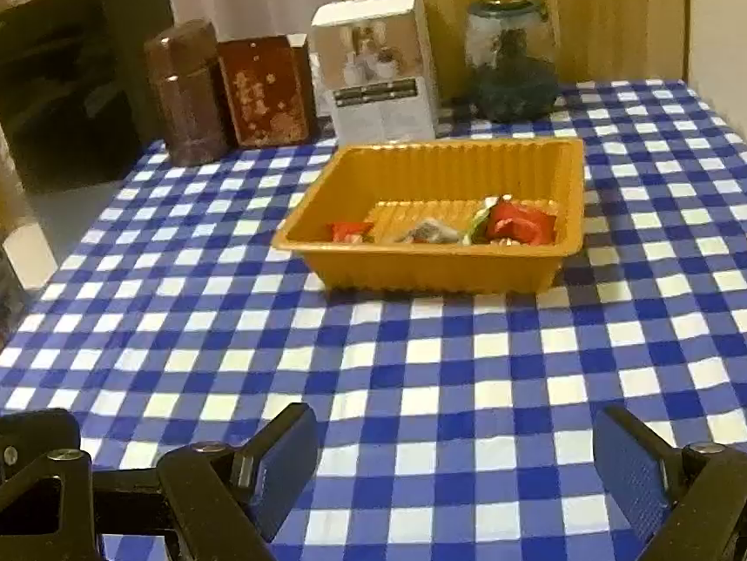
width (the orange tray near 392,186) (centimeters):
27
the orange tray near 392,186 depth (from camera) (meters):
0.72
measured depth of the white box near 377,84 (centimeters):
80
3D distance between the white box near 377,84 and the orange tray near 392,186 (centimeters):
17
